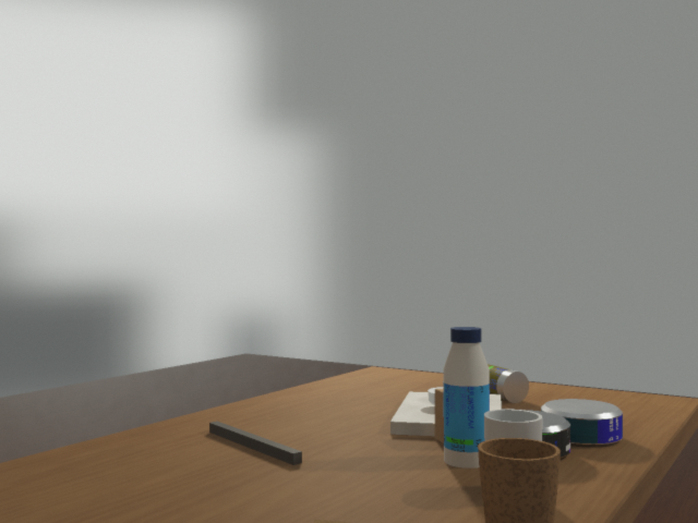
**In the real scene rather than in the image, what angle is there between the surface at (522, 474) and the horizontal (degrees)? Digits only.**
86

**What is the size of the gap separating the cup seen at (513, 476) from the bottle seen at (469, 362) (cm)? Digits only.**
14.4

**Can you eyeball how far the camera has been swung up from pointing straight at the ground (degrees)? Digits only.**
89

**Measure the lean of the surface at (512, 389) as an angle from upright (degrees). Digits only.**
0

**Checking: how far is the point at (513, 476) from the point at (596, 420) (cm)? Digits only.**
30.1

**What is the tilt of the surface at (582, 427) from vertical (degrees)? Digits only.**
0

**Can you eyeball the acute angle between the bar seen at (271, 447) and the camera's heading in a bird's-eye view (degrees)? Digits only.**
40

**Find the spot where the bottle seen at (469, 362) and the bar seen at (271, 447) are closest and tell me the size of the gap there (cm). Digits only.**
14.0

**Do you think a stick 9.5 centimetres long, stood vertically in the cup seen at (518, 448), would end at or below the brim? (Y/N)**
N.

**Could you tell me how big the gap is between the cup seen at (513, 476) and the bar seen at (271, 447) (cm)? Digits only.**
23.0

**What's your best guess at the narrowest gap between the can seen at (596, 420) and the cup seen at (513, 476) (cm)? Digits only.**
24.1

